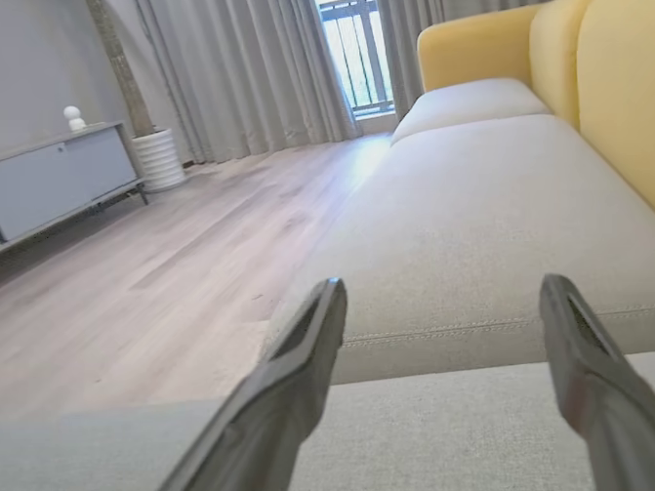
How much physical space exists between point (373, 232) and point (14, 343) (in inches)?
56.52

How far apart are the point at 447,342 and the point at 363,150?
9.101 ft

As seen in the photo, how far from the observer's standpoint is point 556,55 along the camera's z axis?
1.428 metres

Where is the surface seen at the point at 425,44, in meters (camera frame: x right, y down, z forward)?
(0.519, -1.084, 2.546)

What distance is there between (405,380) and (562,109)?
133.8 centimetres

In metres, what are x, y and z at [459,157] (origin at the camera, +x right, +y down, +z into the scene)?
(0.287, -0.194, 1.026)

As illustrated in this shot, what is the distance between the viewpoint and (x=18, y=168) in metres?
2.391

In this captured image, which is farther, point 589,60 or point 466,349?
point 589,60

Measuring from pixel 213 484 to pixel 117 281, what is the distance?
207.6 centimetres

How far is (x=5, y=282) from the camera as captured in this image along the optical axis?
237.2 cm

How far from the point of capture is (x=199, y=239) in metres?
2.223

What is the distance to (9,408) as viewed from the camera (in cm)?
132.5

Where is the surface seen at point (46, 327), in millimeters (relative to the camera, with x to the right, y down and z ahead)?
(-883, 265, 1748)

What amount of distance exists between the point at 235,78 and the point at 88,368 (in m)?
2.847

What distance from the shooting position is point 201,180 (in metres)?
3.524

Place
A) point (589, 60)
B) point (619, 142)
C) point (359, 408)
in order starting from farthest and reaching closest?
point (589, 60) > point (619, 142) > point (359, 408)

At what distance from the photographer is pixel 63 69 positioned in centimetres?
316.4

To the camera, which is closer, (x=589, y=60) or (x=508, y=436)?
(x=508, y=436)

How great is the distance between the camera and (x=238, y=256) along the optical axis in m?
1.905

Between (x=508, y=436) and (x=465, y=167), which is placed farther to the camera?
(x=465, y=167)

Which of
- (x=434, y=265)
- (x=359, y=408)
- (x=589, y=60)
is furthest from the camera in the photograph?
(x=589, y=60)

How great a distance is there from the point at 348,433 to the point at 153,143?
10.532 feet

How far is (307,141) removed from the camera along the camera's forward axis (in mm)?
3859
